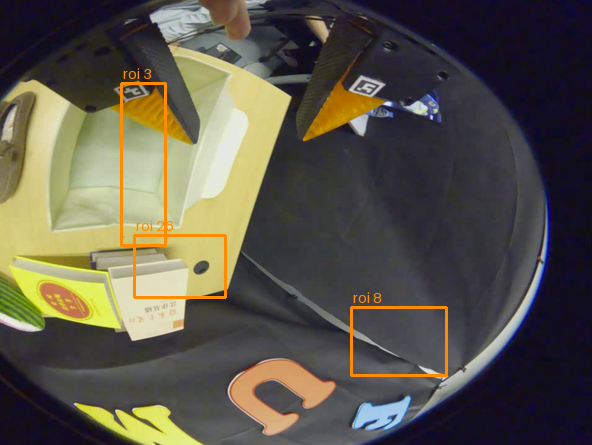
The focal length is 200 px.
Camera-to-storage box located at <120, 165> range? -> 24.5 cm.
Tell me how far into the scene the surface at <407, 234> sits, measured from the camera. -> 76.9 cm.
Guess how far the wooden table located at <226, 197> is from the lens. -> 52.4 cm.
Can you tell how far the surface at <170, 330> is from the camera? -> 39.9 cm.
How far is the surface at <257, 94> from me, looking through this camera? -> 45.1 cm.
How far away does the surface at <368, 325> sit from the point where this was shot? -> 75.4 cm.
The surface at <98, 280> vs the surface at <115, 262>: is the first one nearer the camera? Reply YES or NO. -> YES.
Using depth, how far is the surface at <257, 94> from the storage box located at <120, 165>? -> 42.7 cm.
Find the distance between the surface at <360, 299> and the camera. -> 79.6 cm.
